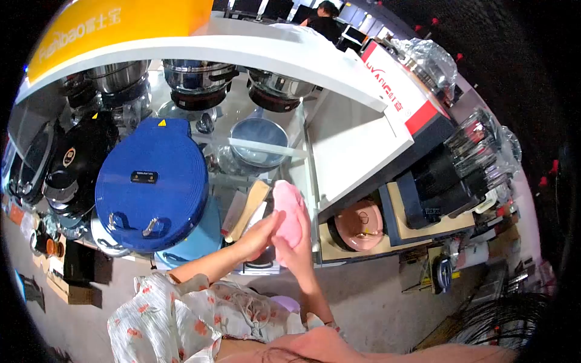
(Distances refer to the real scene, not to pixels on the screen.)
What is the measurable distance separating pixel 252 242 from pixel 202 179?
21.6 cm

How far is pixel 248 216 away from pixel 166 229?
0.24 m

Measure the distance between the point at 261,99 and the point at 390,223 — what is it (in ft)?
2.32

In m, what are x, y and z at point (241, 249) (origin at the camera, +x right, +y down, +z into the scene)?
(-0.088, 0.113, 0.332)

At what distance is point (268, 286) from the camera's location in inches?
48.34

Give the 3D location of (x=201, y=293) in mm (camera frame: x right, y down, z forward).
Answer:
(-114, 137, 199)

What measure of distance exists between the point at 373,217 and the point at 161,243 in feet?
3.15

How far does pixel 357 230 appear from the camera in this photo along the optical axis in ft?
2.85

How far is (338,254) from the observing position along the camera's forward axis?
3.116ft

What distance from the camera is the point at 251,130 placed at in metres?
0.99

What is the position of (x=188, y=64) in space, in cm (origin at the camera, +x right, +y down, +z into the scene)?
(-33.5, -42.1, 45.2)

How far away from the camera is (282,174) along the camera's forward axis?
1.11 metres

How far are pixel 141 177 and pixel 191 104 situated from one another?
1.325 feet

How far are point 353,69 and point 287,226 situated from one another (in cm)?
41.7

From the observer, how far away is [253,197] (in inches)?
21.87

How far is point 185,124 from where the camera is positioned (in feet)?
1.55

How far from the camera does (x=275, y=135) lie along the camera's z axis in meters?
1.01

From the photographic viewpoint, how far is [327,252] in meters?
0.93
